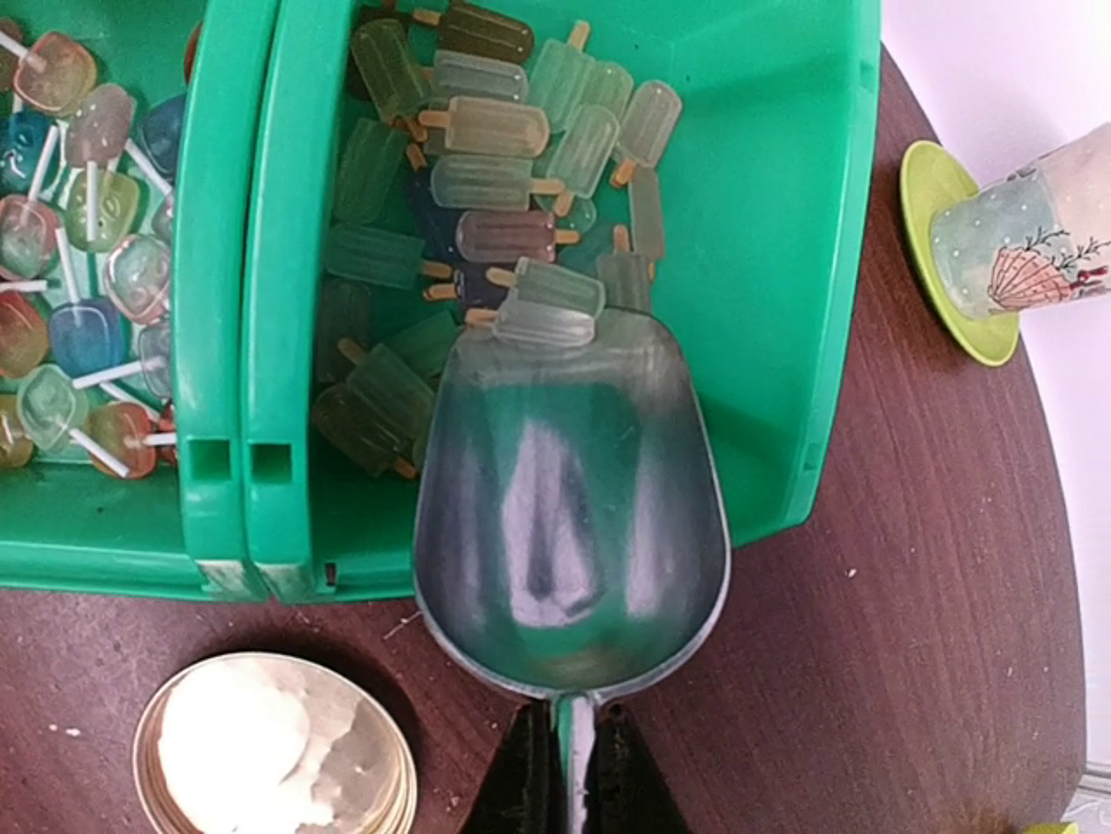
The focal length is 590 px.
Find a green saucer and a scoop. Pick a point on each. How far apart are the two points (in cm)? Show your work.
Green saucer: pixel (934, 181), depth ~ 31.4 cm
Scoop: pixel (573, 546), depth ~ 11.0 cm
Offset across the image ~ 30.0 cm
Depth offset = 31.4 - 11.0 = 20.4 cm
Total distance = sqrt(offset across the image**2 + depth offset**2) = sqrt(30.0**2 + 20.4**2) = 36.3 cm
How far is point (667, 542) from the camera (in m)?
0.110
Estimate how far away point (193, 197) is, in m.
0.069
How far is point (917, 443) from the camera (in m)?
0.277
